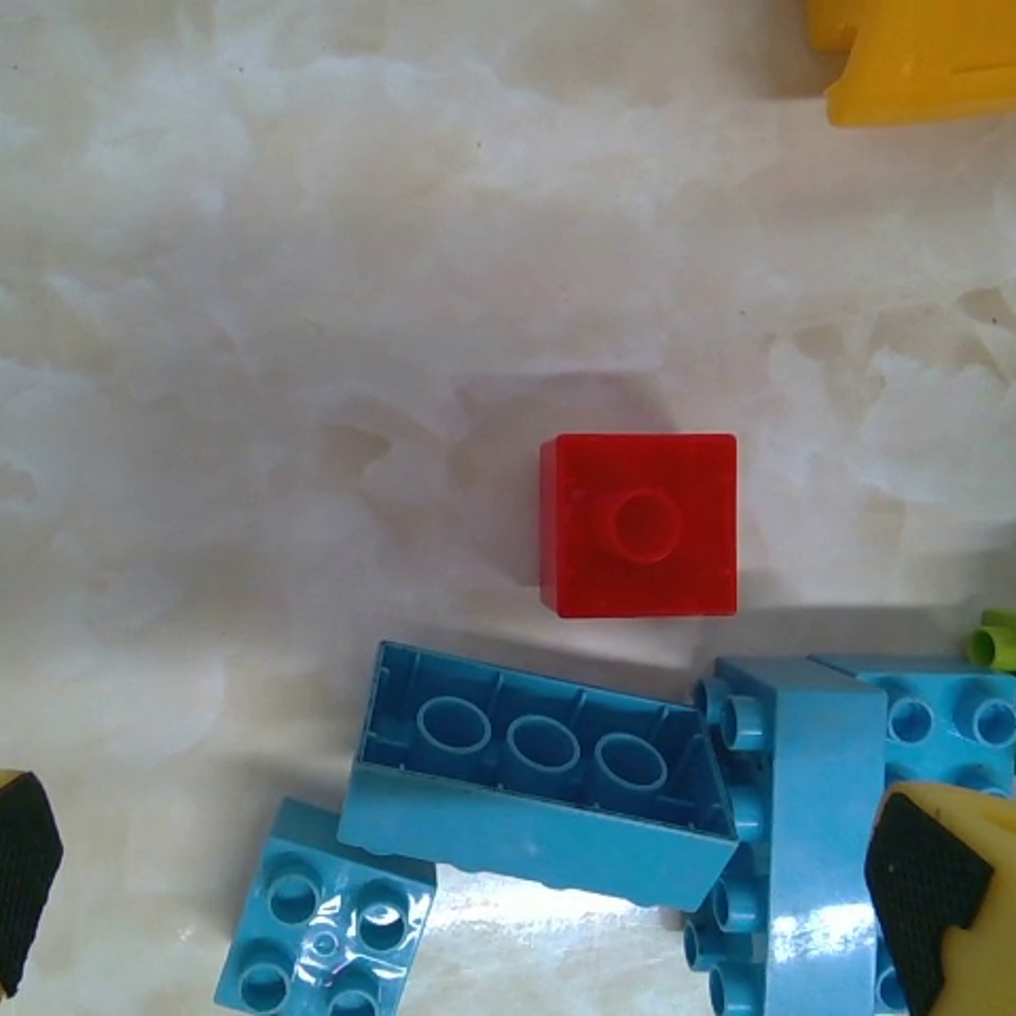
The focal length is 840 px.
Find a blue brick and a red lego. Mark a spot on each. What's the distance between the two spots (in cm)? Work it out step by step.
Blue brick: pixel (335, 915), depth ≈ 14.6 cm
Red lego: pixel (638, 506), depth ≈ 14.6 cm
Difference in the image plane ≈ 8.9 cm
Depth difference = 14.6 - 14.6 = 0.0 cm
Distance = √(difference in the image plane² + depth difference²) = √(8.9² + 0.0²) = 8.9 cm
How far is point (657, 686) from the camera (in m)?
0.169
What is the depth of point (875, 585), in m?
0.171
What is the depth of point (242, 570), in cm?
16.4
